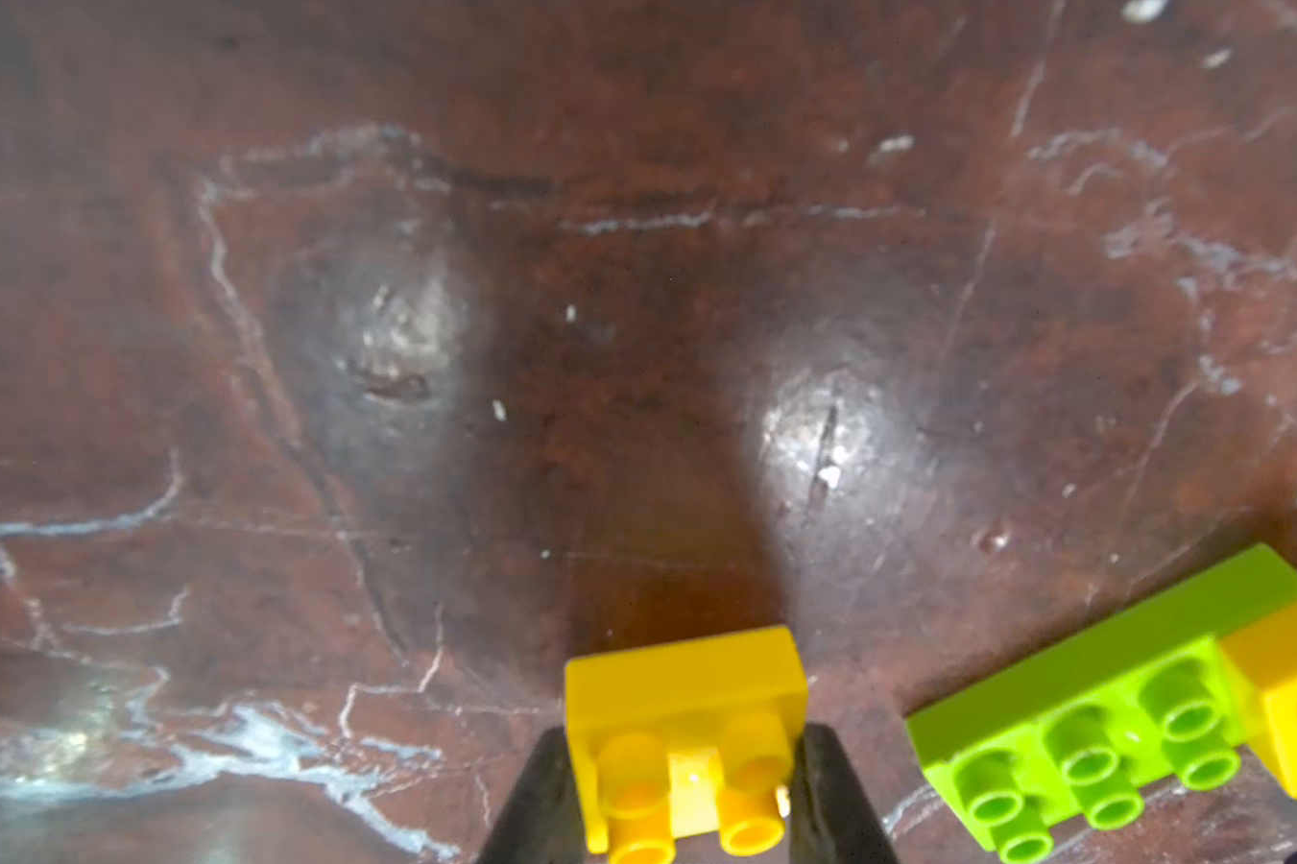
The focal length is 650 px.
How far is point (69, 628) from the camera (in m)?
0.09
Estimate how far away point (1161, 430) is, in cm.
9.0
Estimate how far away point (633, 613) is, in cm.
9.9
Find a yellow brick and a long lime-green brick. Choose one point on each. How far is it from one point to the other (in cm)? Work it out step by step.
Yellow brick: at (684, 716), depth ~ 8.3 cm
Long lime-green brick: at (1099, 668), depth ~ 10.1 cm
Offset across the image ~ 6.4 cm
Depth offset = 10.1 - 8.3 = 1.8 cm
Total distance = sqrt(offset across the image**2 + depth offset**2) = sqrt(6.4**2 + 1.8**2) = 6.6 cm
